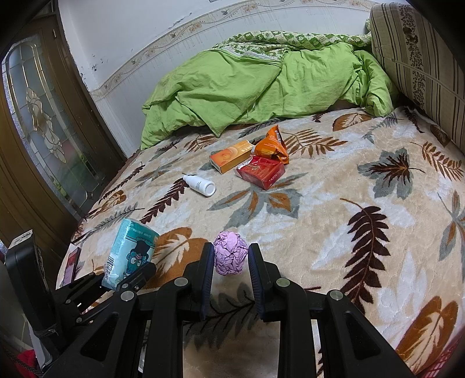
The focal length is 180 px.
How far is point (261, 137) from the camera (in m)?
0.446
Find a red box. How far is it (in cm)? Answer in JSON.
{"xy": [260, 171], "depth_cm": 31.2}
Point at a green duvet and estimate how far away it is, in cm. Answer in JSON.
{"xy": [261, 84], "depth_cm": 49.3}
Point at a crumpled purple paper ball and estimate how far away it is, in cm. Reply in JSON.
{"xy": [231, 257], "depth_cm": 12.6}
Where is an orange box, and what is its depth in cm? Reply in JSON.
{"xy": [231, 157], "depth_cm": 38.2}
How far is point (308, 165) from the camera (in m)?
0.309
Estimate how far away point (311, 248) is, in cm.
19.1
